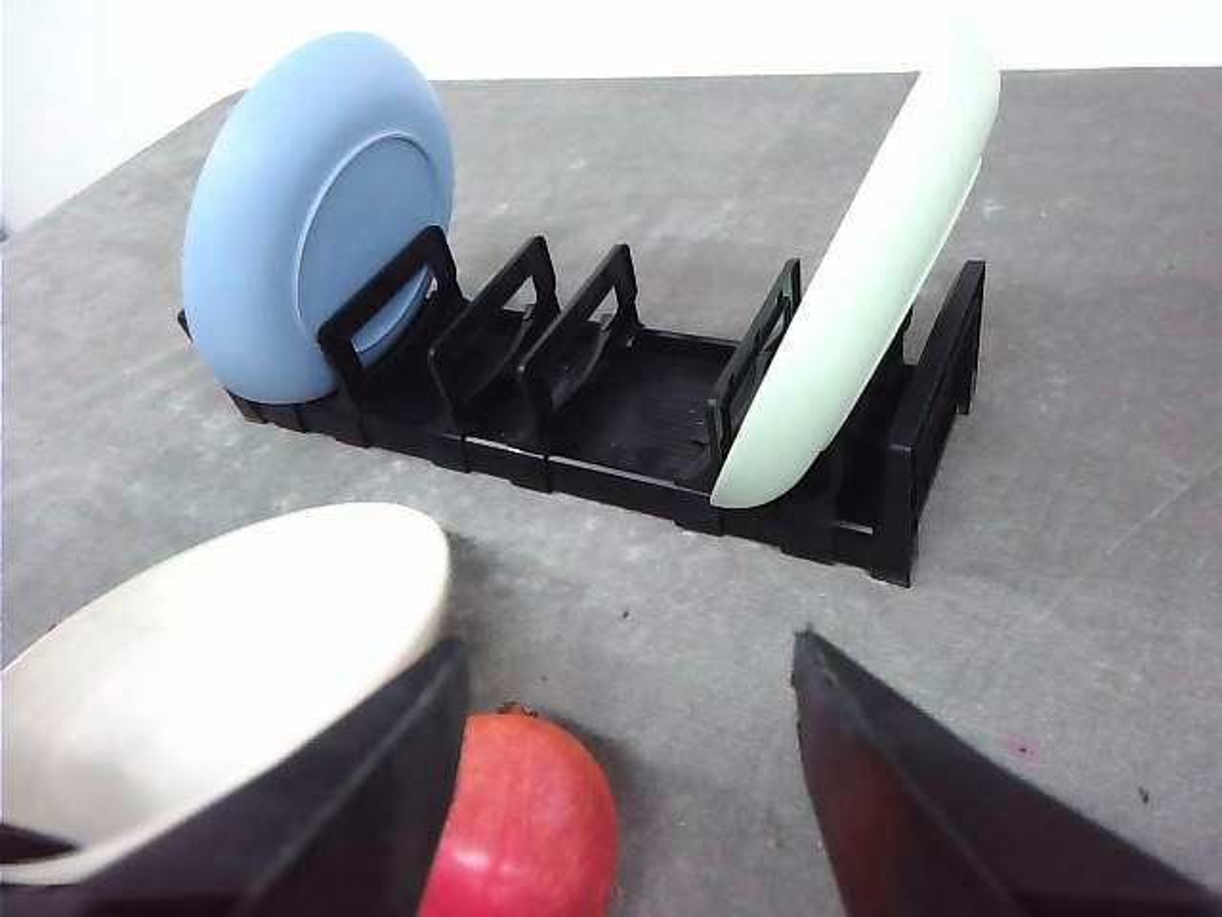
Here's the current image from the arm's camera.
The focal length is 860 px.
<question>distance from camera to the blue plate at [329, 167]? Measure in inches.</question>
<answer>I'd estimate 15.4in.</answer>
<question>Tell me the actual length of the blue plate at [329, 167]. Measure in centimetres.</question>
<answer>close to 17.6cm</answer>
